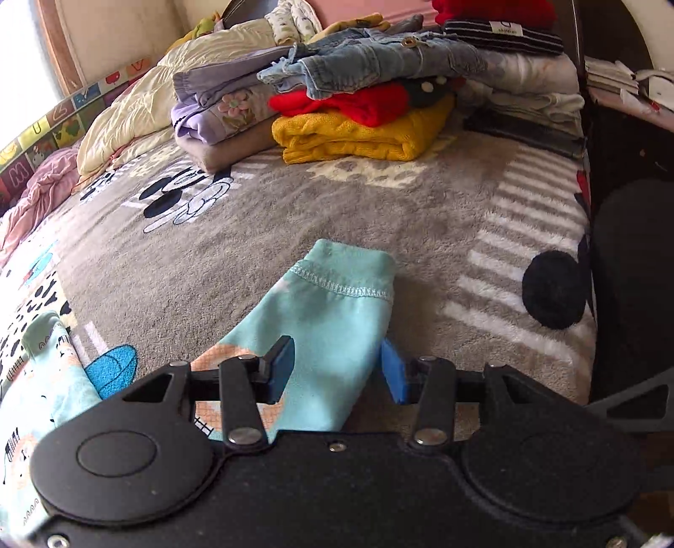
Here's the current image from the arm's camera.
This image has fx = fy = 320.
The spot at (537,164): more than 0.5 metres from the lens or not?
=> no
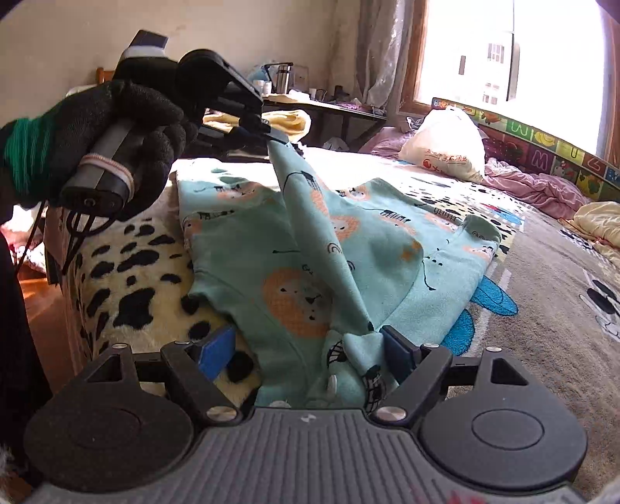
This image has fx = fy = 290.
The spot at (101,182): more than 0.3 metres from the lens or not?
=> no
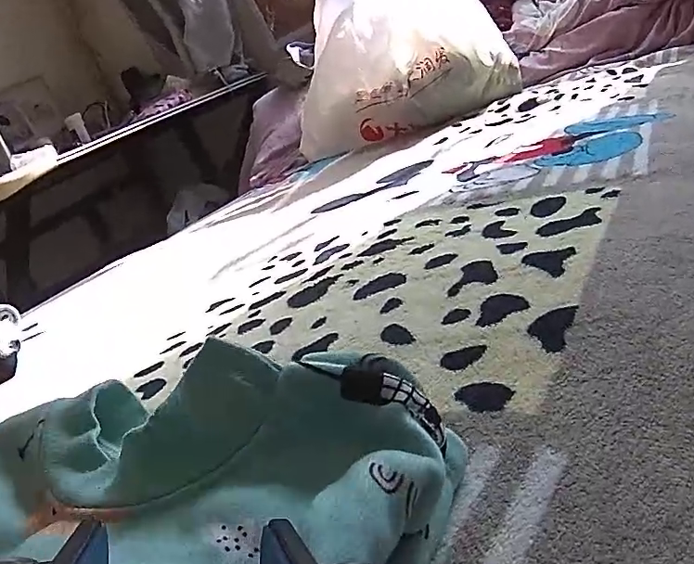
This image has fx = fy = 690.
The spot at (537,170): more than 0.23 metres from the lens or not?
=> yes
